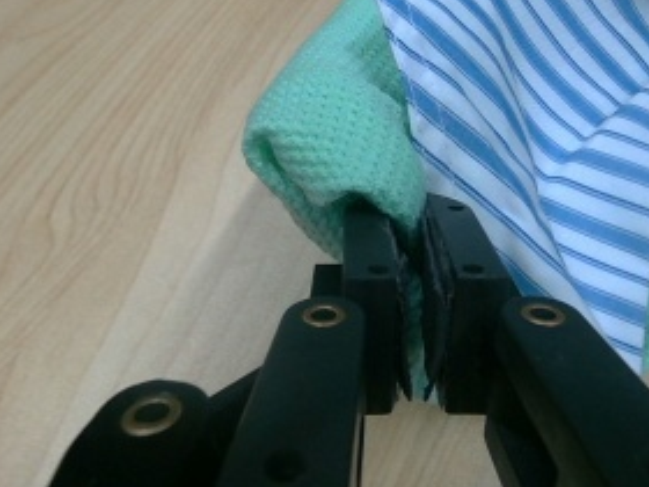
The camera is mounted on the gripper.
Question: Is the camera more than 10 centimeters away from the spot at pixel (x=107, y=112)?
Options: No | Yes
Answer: Yes

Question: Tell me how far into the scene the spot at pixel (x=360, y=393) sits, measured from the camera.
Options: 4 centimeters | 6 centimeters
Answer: 6 centimeters

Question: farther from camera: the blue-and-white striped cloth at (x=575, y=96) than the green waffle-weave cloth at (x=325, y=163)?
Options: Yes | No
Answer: Yes

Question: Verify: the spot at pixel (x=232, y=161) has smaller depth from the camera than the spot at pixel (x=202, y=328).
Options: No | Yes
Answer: No

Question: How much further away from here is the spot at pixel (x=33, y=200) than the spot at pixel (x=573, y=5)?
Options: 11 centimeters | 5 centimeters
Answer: 5 centimeters

